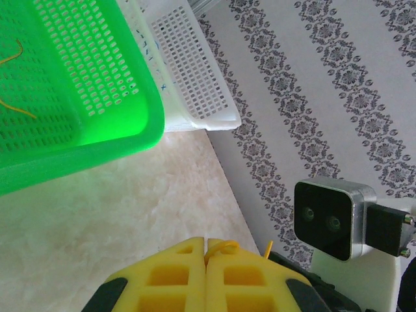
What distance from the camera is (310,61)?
0.595 meters

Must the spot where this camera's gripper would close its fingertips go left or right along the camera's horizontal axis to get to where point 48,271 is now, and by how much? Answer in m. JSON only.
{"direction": "left", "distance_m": 0.131}

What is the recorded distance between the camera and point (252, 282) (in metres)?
0.072

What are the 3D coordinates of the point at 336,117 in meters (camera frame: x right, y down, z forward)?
(0.306, -0.092, 0.584)

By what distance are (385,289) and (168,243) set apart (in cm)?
26.4

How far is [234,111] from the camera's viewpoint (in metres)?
0.533

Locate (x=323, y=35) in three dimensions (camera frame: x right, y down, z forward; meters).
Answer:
(0.272, -0.281, 0.579)

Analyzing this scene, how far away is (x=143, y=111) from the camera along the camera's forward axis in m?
0.279

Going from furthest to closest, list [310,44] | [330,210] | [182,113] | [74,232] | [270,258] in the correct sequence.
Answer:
[310,44] > [182,113] > [74,232] > [270,258] > [330,210]

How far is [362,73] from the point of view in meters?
0.554

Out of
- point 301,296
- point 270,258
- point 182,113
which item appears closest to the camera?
point 301,296

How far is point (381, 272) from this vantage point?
0.454 feet

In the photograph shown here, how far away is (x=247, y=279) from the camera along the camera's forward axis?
0.238 feet

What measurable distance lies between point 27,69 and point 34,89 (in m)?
0.023

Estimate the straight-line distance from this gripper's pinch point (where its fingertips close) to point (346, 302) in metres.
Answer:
0.103

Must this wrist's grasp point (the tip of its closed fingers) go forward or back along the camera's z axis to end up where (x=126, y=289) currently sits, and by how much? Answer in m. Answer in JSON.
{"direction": "back", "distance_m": 0.034}

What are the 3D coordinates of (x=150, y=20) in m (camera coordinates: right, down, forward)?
(-0.120, -0.306, 0.565)

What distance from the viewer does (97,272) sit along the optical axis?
248 mm

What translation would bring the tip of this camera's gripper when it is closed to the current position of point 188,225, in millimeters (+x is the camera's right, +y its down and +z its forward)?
(-25, 74, 318)

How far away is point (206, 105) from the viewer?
1.805ft

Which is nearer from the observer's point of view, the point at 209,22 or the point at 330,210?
the point at 330,210

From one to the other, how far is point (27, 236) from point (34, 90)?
0.484 ft

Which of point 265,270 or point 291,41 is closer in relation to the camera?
point 265,270

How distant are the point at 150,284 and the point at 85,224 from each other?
8.66 inches

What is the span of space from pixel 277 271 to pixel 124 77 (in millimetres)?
272

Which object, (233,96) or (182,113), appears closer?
(182,113)

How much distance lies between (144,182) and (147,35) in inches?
7.53
